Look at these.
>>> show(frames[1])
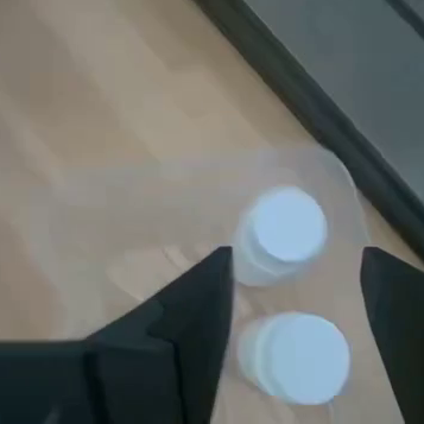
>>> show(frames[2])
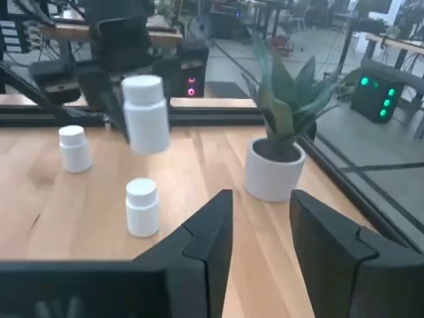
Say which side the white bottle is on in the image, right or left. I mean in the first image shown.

right

